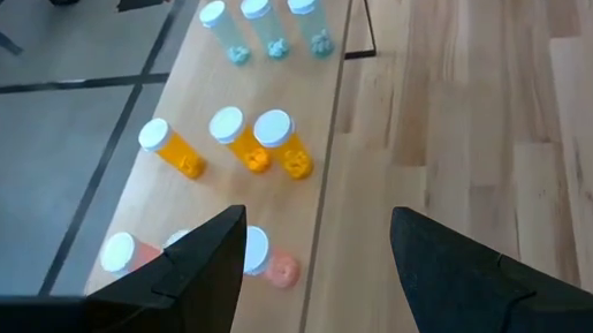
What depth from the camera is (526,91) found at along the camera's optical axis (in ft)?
1.39

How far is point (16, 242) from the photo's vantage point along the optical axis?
187.4cm

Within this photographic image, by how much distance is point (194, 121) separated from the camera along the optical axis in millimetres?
367

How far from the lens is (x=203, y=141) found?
1.148ft

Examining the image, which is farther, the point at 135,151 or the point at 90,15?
the point at 90,15

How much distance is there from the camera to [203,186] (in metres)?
0.33

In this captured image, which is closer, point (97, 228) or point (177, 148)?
point (177, 148)

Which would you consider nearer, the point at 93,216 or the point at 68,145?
the point at 93,216

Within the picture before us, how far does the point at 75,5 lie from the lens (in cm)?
291.8

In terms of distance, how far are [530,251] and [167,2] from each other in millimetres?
2655

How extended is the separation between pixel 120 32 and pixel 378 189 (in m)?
2.61

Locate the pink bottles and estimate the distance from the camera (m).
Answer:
[265,259], 0.213 m

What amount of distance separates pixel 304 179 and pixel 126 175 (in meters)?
1.76

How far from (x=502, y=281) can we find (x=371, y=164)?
0.39 metres

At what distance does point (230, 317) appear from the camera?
0.09 metres

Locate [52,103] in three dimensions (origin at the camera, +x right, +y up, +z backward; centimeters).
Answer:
(-158.5, 41.1, -237.1)

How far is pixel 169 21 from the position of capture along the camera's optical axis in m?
2.35

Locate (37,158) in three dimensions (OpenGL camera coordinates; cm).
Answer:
(-151.9, 4.7, -214.4)
